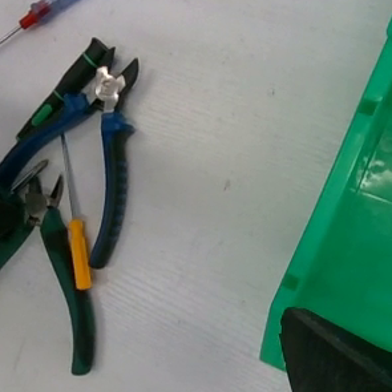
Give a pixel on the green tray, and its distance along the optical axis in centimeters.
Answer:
[335,250], 32.3 centimeters

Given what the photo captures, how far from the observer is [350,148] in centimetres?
25.5

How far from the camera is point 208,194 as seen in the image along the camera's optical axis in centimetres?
35.3

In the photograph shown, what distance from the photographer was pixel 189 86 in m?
0.362

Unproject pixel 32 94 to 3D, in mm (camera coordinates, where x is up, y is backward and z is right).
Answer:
(78, -398, -126)

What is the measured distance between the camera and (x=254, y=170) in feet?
1.132

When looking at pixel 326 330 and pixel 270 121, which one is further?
pixel 270 121

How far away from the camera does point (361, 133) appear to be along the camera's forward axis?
0.253 m

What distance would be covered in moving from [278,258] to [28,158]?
198 millimetres

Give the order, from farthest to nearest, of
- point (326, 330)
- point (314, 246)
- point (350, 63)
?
1. point (350, 63)
2. point (314, 246)
3. point (326, 330)

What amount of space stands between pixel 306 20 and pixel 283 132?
0.229 ft

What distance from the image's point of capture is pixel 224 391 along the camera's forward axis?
0.338 metres

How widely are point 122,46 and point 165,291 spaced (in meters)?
0.176

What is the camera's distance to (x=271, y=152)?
343 millimetres

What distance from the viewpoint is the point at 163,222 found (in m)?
0.360

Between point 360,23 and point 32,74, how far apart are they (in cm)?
23.3

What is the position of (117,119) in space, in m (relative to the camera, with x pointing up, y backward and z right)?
(0.052, -0.358, -0.054)

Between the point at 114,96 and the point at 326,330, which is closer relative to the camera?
the point at 326,330
